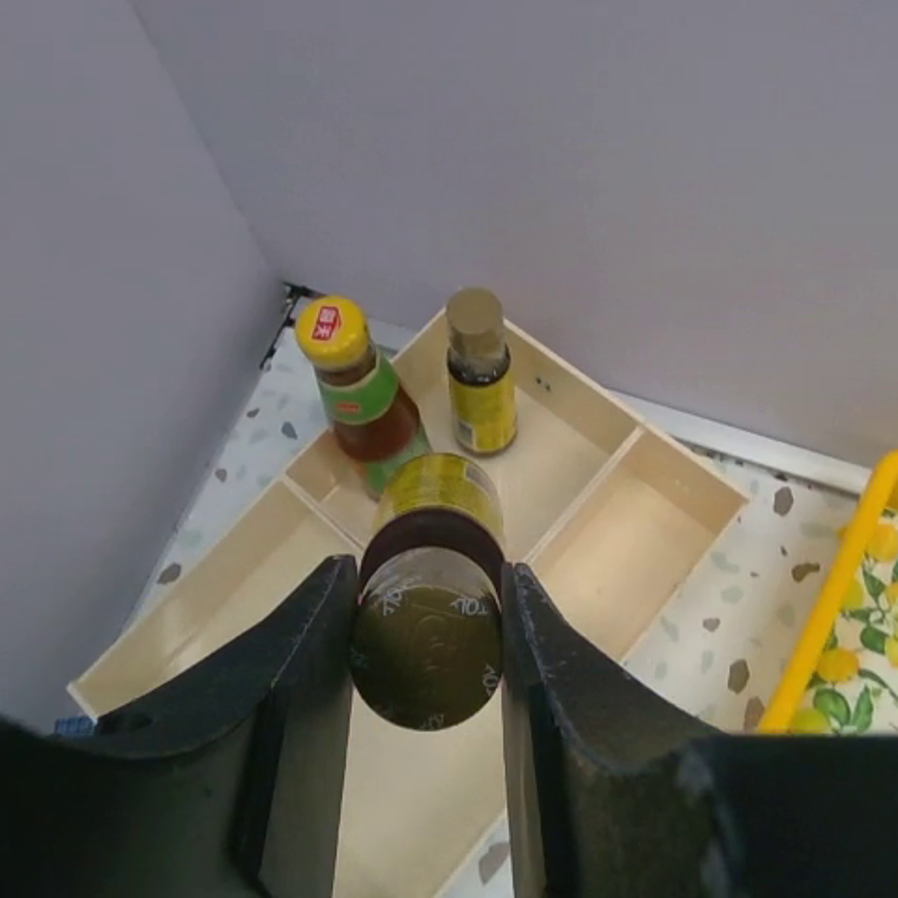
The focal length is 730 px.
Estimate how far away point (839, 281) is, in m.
0.356
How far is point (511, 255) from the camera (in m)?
0.444
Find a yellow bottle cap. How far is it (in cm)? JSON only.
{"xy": [332, 326], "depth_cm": 33.2}
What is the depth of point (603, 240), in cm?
39.9
